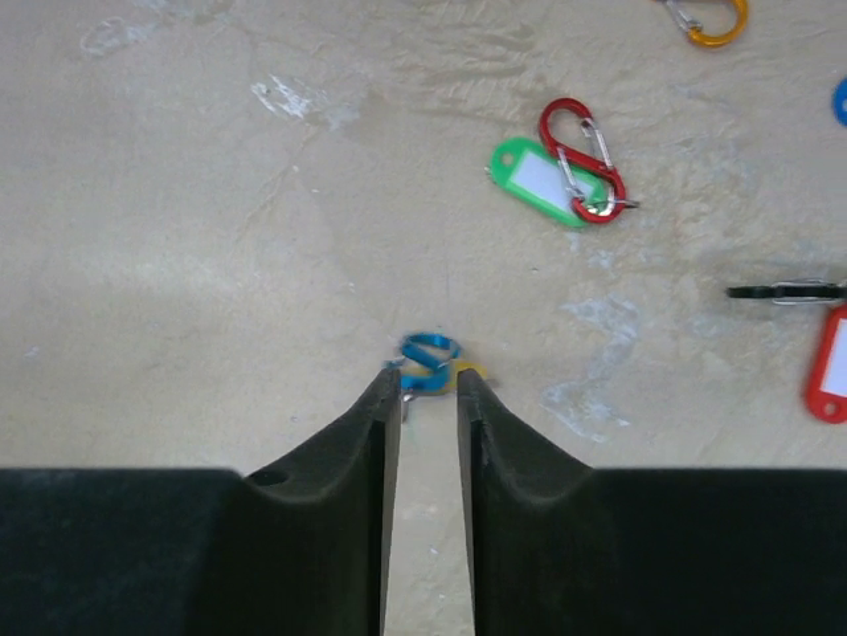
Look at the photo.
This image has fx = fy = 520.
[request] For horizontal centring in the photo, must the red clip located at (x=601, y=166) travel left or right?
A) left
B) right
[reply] A
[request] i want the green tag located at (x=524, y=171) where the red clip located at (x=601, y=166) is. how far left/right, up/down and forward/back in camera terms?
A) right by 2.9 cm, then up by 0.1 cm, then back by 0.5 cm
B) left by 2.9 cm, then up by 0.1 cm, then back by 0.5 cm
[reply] A
